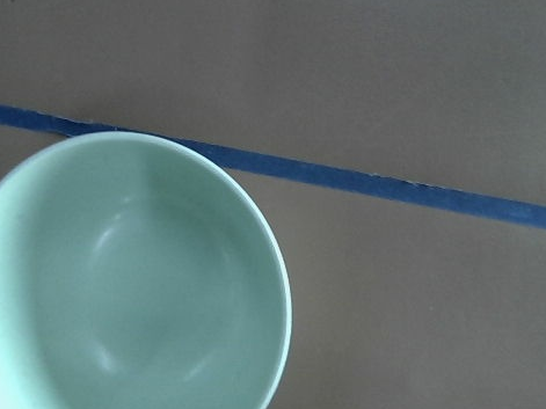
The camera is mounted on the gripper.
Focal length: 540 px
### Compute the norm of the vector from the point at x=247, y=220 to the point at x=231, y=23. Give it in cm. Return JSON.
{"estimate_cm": 10.3}

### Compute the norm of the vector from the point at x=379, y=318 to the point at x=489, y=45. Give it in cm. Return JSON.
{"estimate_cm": 13.4}

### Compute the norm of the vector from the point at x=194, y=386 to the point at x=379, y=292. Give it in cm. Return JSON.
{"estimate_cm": 9.4}

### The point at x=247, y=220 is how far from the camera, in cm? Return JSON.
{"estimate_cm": 21.0}

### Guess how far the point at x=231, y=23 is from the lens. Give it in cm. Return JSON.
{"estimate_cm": 25.5}

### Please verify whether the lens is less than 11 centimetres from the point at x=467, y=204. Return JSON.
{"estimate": false}

